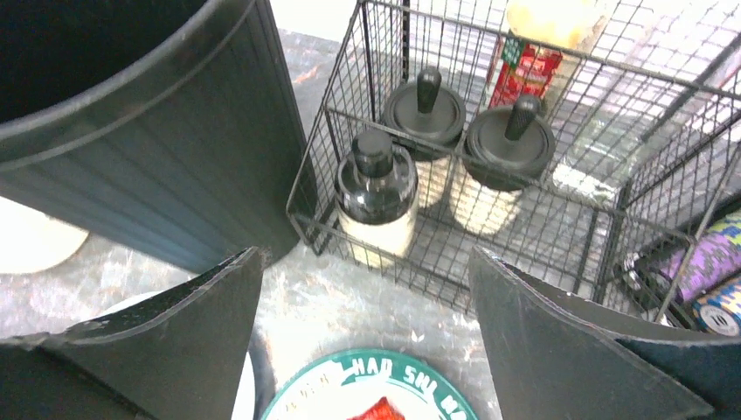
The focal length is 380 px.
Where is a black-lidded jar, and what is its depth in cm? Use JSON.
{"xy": [377, 172], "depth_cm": 24.0}
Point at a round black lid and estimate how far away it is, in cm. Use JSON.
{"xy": [425, 108], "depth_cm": 27.5}
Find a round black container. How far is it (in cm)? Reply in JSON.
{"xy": [510, 140], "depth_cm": 26.3}
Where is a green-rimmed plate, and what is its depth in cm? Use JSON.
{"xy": [338, 387], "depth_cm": 33.1}
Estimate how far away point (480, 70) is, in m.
0.483
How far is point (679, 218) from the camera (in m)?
0.369
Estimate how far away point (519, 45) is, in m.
0.250
